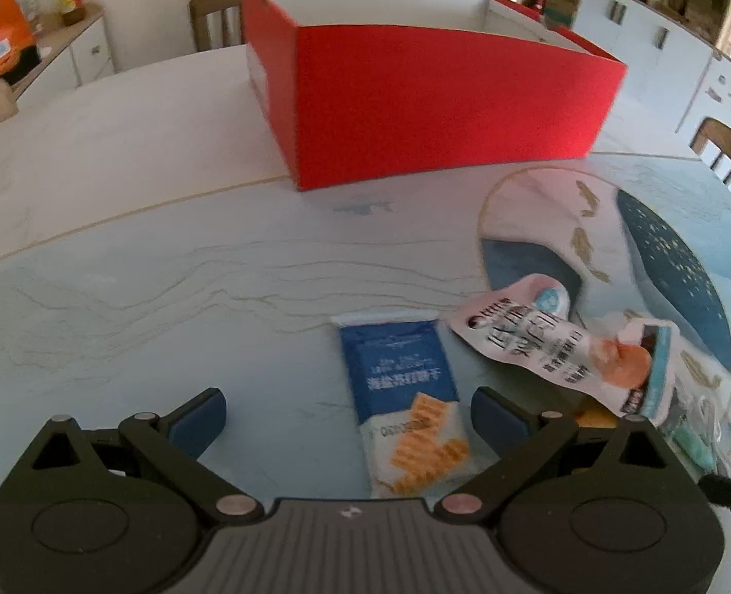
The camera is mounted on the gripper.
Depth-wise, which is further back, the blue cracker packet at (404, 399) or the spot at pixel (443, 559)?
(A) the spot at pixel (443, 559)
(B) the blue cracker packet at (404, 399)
B
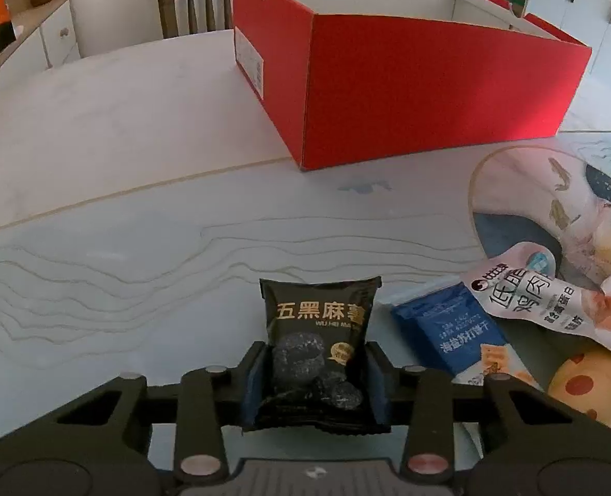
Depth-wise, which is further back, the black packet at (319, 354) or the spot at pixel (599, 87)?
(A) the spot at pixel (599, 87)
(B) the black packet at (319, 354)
A
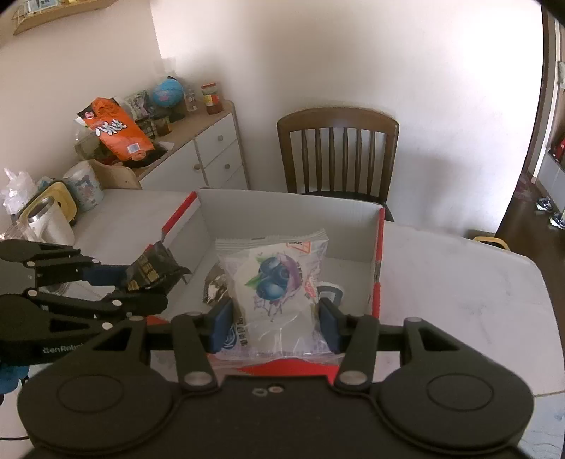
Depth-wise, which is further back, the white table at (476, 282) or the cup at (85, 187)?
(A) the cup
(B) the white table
A
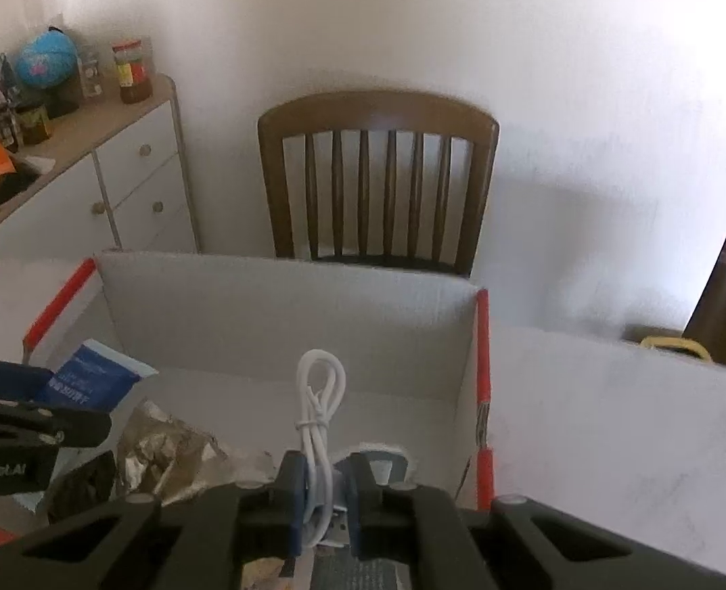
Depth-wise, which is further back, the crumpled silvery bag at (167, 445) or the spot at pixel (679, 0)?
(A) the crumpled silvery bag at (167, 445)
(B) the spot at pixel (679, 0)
B
